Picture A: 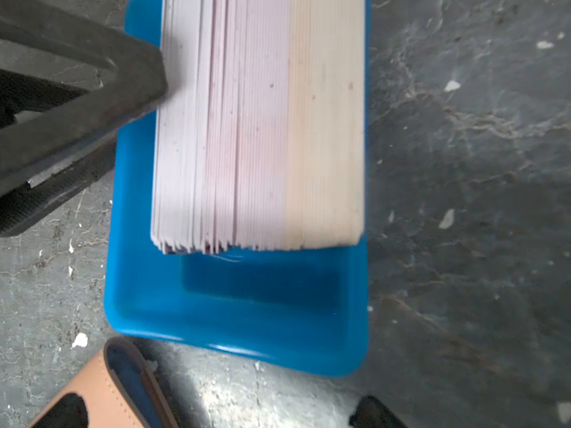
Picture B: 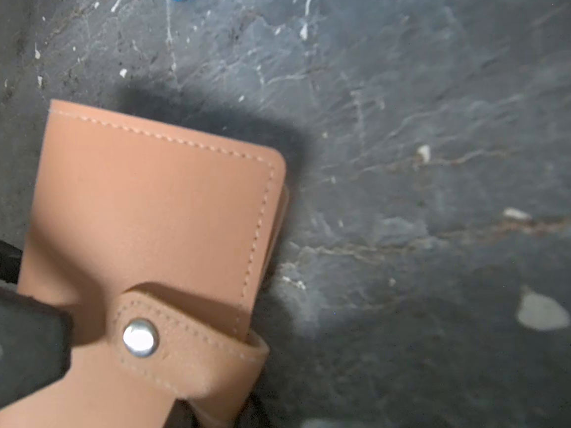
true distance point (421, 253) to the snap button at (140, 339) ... 71 mm.
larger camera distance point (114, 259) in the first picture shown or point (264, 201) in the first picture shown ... Point (114, 259) in the first picture shown.
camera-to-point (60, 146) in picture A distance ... 76 mm.
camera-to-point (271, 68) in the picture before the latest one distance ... 102 mm.
